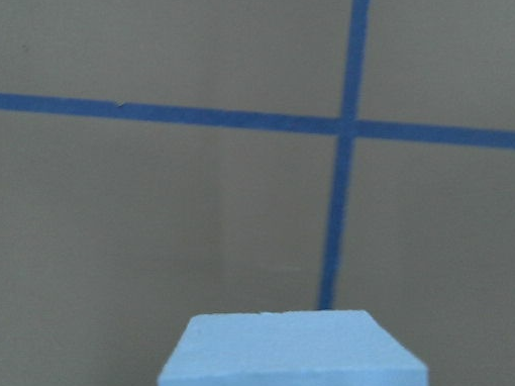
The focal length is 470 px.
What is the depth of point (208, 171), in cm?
28.5
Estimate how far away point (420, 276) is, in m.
0.275
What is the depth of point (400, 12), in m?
0.285
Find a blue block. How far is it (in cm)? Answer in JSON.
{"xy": [305, 370], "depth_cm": 11.4}
